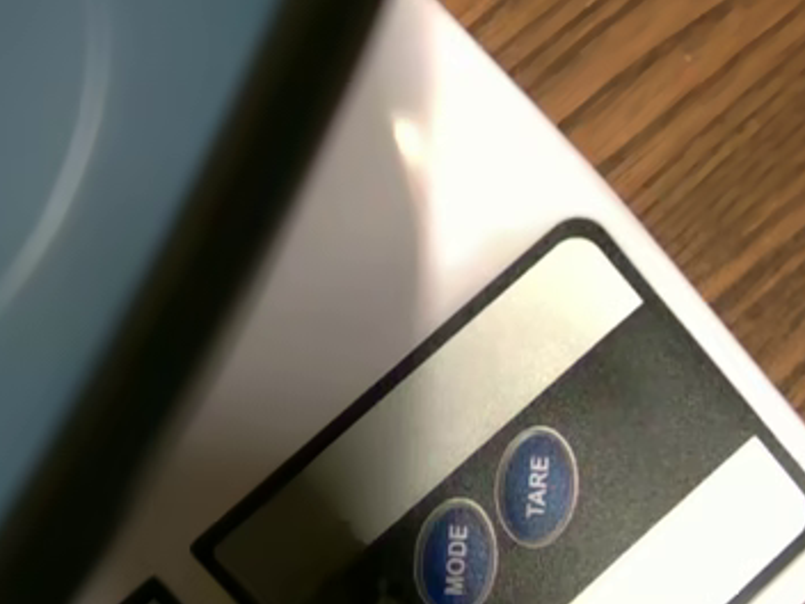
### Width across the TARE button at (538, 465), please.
Roughly 0.011 m.

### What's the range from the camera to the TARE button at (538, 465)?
About 0.098 m from the camera.

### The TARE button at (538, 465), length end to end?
It comes to about 0.016 m.

